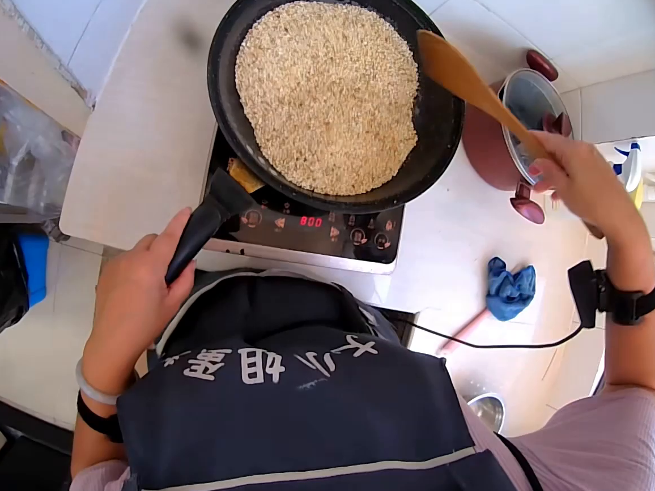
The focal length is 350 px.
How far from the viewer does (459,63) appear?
35.1 centimetres

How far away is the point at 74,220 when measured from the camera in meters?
0.408

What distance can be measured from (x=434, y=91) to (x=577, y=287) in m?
0.330

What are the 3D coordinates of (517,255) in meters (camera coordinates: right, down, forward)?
(0.422, 0.022, 0.695)

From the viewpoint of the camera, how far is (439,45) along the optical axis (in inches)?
14.15

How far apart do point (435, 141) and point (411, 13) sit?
7.50 inches

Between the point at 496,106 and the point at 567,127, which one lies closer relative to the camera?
the point at 496,106

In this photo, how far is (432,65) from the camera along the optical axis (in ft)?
1.334

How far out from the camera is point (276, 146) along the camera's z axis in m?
0.411

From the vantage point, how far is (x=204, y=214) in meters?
0.319

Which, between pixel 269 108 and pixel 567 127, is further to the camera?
pixel 567 127

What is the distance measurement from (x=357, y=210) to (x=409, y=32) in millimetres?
288

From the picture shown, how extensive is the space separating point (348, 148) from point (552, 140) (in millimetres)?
241

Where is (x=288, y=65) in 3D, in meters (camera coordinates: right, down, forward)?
(-0.051, -0.235, 0.409)

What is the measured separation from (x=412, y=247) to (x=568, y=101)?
0.544m

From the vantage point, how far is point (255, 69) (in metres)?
0.387

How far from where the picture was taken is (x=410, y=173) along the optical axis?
43.7 cm

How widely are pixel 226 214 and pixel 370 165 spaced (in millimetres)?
198

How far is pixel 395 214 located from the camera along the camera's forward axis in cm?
50.9

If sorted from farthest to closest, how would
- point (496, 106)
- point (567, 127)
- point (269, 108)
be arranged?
1. point (567, 127)
2. point (269, 108)
3. point (496, 106)

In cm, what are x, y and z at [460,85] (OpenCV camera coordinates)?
(16.4, -19.6, 37.5)

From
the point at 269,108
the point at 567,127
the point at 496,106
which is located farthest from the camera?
the point at 567,127
